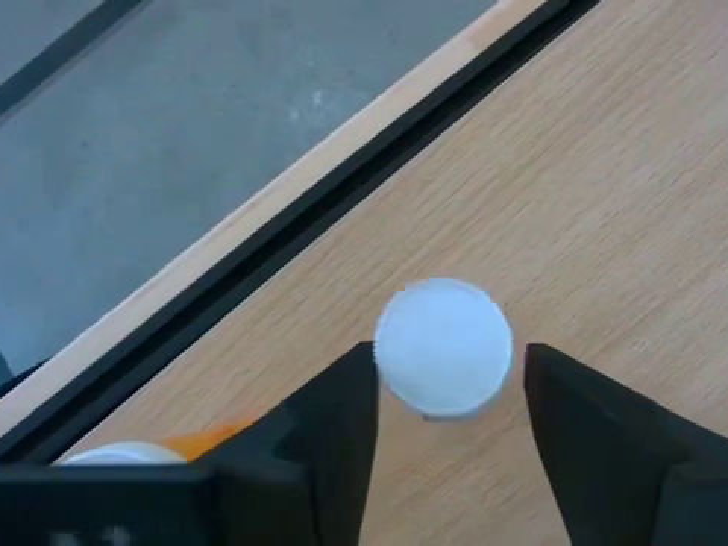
How far above or below the gripper's pointing line does the white cap at (443, 334) sit in the in-hand camera?
up by 1.4 cm
In which direction and by how much should the end effector translate sideways to align with the white cap at (443, 334)?
left by 0.4 cm
Tell me the distance from the viewpoint to the white cap at (443, 334).
A: 15.0 cm
B: 9.2 cm
B
